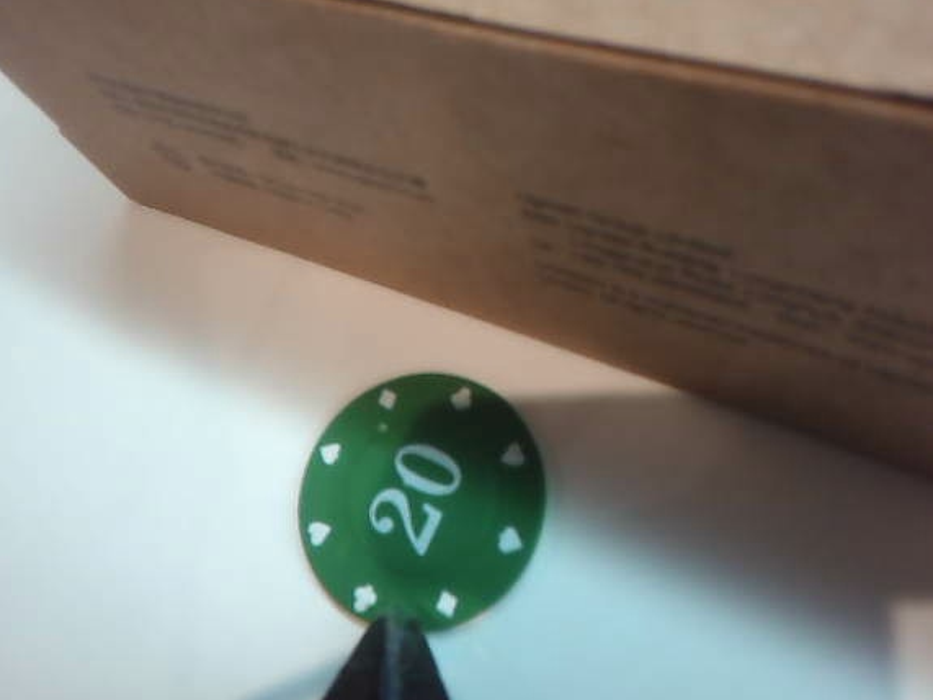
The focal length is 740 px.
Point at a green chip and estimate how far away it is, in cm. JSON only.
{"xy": [420, 499], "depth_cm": 11.3}
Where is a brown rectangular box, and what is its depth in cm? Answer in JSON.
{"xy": [589, 188], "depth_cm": 7.3}
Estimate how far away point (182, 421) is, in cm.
13.0
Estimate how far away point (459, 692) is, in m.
0.103
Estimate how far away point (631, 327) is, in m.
0.099
